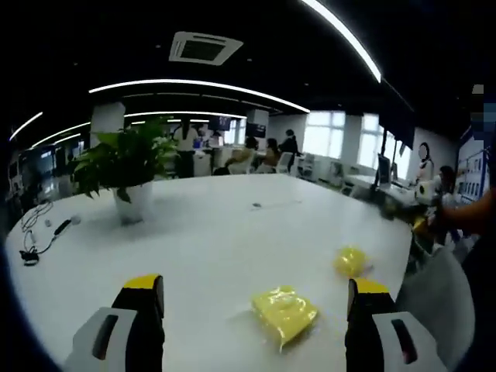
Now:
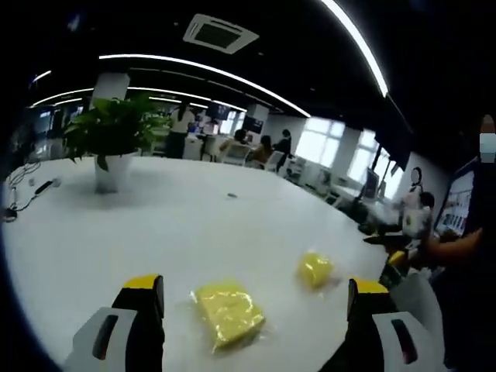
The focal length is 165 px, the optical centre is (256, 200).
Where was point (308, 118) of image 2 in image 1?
[307, 113]
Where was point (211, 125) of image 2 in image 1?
[216, 138]
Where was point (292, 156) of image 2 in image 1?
[300, 154]
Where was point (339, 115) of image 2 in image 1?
[337, 105]
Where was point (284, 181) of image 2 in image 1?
[300, 182]
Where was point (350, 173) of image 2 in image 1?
[360, 160]
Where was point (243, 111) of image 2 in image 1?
[243, 119]
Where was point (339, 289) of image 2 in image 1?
[373, 276]
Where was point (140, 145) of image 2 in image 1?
[158, 172]
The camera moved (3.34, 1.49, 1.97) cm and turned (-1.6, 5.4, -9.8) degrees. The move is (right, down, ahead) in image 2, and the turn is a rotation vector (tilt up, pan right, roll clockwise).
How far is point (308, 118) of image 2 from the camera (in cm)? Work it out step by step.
Same point in image 1: (307, 113)
Lens distortion: too large to triangulate
Depth by eye ≈ 498.3 cm
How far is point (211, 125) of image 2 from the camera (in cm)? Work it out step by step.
Same point in image 1: (216, 138)
Lens distortion: too large to triangulate
Depth by eye ≈ 309.2 cm
